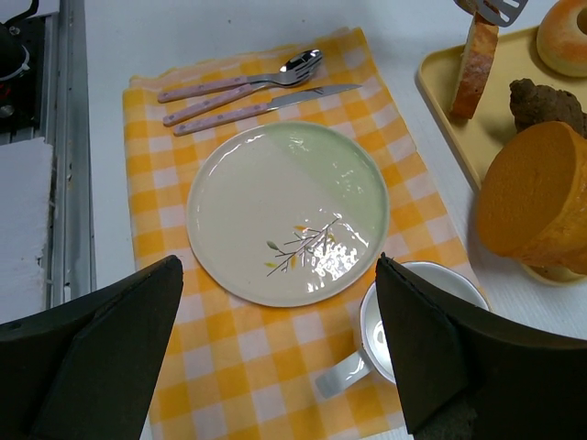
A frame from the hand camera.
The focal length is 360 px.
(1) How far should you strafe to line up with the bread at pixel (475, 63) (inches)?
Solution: Right: 7.3 inches
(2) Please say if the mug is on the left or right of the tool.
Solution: Right
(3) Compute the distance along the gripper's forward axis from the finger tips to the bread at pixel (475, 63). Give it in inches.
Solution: 10.5 inches
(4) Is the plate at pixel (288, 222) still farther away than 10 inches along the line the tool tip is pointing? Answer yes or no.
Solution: No
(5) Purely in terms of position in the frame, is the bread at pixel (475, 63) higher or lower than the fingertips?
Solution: Higher
